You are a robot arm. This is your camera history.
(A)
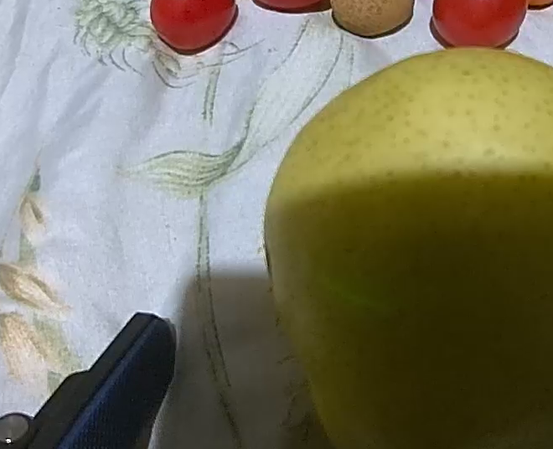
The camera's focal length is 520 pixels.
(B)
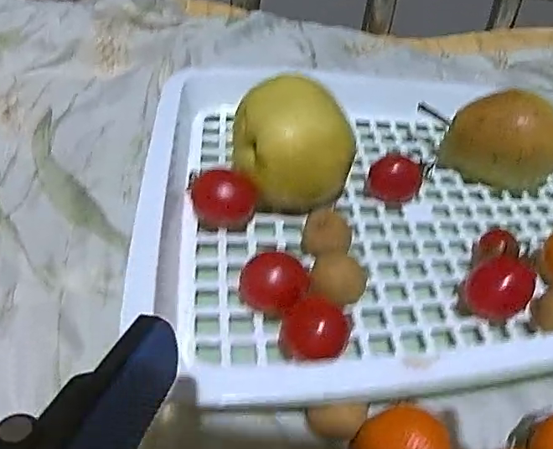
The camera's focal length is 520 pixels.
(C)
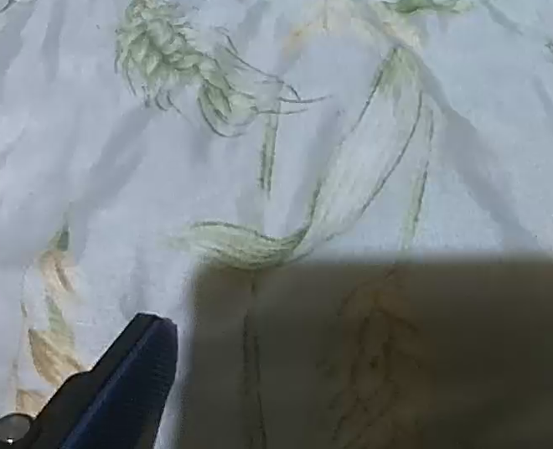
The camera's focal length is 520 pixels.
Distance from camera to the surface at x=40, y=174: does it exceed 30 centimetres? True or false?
false
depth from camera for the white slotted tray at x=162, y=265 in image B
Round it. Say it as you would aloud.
twenty-four centimetres
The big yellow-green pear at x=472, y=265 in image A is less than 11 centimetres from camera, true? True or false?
true
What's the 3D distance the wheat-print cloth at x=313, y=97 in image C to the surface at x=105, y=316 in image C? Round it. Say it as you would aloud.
eight centimetres
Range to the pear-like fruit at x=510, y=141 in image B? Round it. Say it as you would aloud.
twenty-nine centimetres
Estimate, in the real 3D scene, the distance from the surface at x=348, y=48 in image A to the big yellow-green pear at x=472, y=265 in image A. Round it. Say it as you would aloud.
eleven centimetres
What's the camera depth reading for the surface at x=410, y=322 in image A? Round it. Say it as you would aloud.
six centimetres
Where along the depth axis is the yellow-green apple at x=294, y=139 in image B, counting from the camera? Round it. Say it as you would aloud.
twenty-five centimetres
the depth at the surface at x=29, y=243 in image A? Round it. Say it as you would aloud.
thirteen centimetres
